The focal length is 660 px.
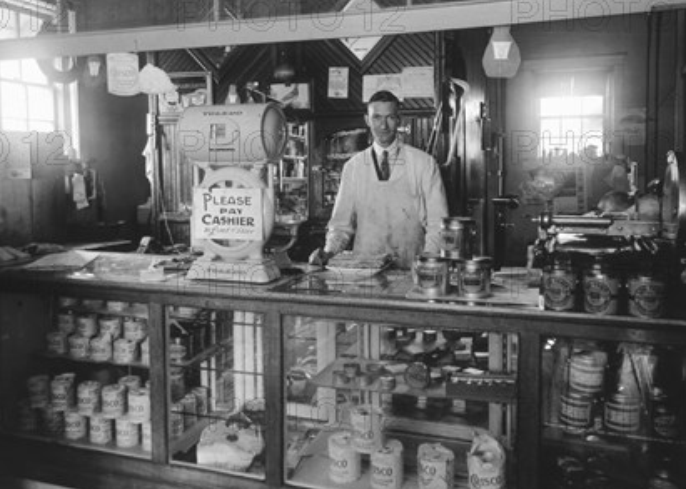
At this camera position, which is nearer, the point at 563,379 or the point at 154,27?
the point at 563,379

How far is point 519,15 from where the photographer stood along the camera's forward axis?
8.40 feet

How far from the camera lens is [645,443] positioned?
96.9 inches

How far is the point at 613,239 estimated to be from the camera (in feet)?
8.21

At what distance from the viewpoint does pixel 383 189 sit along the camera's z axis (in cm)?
394

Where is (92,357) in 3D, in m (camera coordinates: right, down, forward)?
(-1.22, 0.55, 3.22)

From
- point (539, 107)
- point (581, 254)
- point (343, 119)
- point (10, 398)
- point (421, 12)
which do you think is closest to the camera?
point (581, 254)

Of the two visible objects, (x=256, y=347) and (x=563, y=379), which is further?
(x=256, y=347)

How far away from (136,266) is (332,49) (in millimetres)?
3354

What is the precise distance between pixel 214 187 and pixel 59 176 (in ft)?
8.75

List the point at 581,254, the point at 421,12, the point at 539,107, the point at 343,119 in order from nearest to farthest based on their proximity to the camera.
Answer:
1. the point at 581,254
2. the point at 421,12
3. the point at 343,119
4. the point at 539,107

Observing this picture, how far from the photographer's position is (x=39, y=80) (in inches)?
257

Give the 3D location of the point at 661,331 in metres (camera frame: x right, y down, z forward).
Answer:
(1.04, 0.28, 2.16)

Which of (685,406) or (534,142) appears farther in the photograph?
(534,142)

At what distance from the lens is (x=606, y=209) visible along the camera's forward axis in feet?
11.9

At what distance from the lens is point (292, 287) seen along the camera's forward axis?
2.68 metres

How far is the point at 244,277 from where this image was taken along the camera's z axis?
8.91ft

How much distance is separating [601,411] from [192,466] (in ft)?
5.50

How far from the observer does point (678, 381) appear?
2.51 m

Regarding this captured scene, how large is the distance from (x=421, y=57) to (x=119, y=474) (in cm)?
412

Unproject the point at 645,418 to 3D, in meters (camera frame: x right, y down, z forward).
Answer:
(1.12, 0.64, 2.47)

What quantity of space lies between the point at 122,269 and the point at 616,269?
2.17 m

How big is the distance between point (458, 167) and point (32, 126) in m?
4.14
